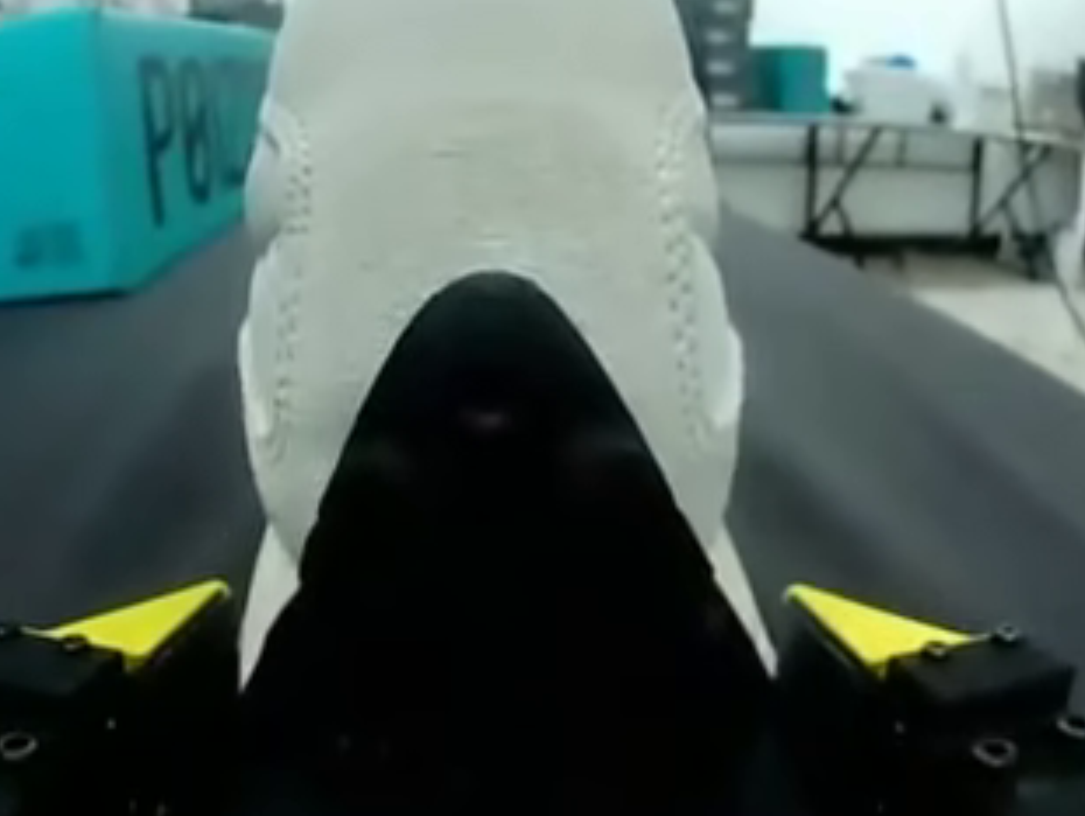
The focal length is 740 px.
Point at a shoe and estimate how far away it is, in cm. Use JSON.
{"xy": [481, 89], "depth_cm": 9.3}
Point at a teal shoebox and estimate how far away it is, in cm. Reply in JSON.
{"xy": [54, 152], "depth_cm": 33.1}
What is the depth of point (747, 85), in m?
2.691
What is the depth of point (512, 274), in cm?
9.0
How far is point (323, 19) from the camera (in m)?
0.099
